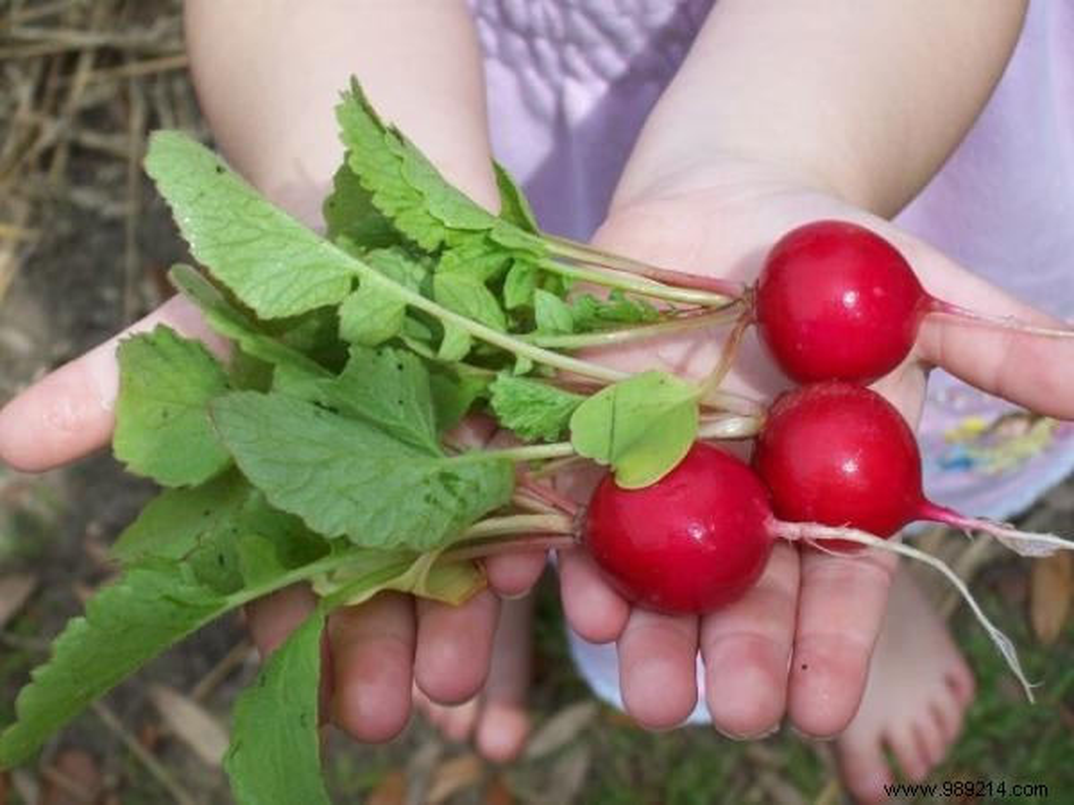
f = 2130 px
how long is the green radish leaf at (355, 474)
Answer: close to 4.1 cm
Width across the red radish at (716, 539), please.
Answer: 2.3 cm wide.
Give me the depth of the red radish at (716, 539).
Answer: Roughly 30.5 cm.
